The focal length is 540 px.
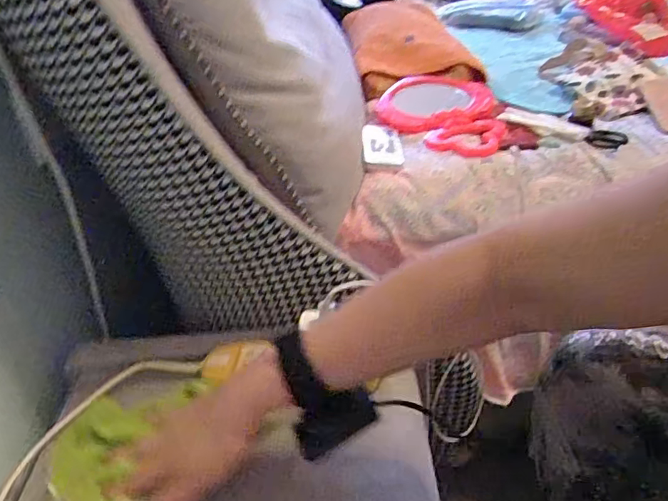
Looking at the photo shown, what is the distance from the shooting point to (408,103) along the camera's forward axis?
34.85 inches

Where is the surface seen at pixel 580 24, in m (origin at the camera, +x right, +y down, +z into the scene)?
(0.571, -0.523, 1.246)

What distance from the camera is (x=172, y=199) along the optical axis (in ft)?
1.619

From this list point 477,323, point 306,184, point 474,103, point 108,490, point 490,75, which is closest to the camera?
point 477,323

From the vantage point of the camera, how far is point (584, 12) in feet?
4.157

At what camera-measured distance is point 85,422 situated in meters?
0.501

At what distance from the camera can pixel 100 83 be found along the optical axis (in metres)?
0.422

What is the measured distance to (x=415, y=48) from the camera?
1.054 metres

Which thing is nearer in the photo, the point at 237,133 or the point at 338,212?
the point at 237,133

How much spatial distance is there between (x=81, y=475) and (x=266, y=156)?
0.352 metres

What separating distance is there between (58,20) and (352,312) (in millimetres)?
301

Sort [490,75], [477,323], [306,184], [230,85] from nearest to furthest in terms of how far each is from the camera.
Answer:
[477,323]
[230,85]
[306,184]
[490,75]

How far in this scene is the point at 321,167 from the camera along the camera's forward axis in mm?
639

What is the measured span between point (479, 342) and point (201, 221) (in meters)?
0.276

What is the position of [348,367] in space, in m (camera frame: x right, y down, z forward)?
(0.011, 0.088, 0.408)

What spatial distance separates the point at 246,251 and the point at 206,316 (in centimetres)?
12.4

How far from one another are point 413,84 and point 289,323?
0.533 meters

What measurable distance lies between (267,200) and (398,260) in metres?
0.241

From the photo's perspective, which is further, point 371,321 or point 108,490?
point 108,490

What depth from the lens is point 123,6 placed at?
18.03 inches

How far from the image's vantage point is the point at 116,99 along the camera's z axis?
0.430m

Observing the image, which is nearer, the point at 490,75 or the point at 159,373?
the point at 159,373

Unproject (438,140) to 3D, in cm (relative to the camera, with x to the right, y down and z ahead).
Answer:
(15.5, -16.5, 80.2)
